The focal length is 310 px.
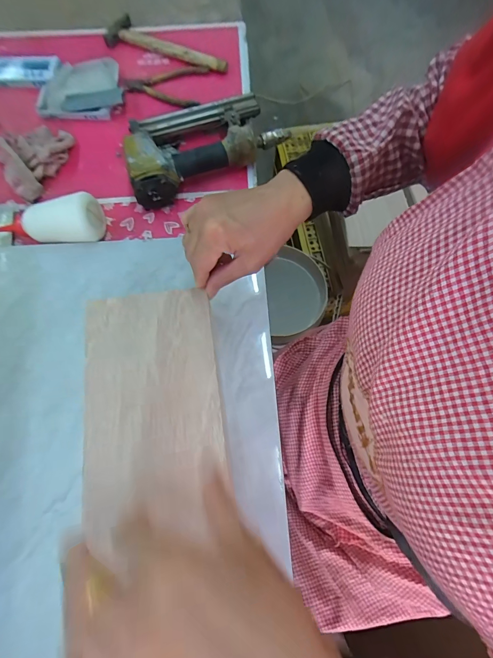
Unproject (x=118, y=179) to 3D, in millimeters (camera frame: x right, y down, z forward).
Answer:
(-211, -247, 514)

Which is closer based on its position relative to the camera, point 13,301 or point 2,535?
point 2,535

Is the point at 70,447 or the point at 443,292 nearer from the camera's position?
the point at 443,292

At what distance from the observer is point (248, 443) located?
369 millimetres

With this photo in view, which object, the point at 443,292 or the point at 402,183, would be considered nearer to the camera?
the point at 443,292

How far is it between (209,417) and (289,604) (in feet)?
0.503

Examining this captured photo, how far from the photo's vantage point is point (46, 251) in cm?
44.3

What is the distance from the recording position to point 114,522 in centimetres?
25.0

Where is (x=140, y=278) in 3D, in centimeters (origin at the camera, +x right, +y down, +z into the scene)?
(-14.8, -7.0, 43.5)

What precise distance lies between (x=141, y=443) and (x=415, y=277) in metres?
0.256

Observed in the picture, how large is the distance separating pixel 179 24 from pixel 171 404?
2.518 feet

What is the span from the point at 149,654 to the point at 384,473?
0.512ft

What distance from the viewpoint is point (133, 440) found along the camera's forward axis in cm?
28.1

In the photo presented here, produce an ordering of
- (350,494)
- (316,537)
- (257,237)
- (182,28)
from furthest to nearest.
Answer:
1. (182,28)
2. (316,537)
3. (350,494)
4. (257,237)

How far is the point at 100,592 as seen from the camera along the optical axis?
16.5cm

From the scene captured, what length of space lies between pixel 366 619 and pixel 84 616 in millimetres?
372

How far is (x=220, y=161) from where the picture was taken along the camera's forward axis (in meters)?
0.471

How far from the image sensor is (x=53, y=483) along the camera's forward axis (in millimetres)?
352

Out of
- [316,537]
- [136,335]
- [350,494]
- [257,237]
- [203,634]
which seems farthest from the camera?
[316,537]

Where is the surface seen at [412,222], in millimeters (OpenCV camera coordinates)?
(113, -73, 214)

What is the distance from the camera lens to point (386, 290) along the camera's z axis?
20.5 cm

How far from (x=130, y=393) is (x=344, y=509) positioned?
279mm

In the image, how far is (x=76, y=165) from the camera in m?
0.524
